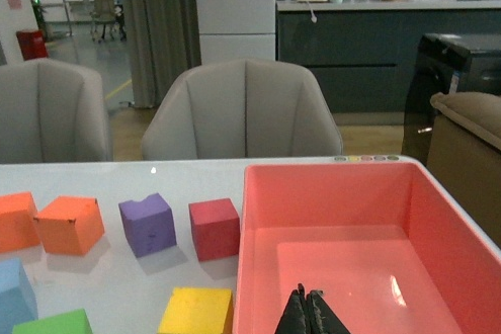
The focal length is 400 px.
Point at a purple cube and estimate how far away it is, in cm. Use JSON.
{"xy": [149, 226], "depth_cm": 54.2}
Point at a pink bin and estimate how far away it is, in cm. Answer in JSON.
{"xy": [419, 284], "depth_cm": 49.5}
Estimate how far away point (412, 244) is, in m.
0.56
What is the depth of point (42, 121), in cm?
104.0
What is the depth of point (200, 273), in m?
0.53
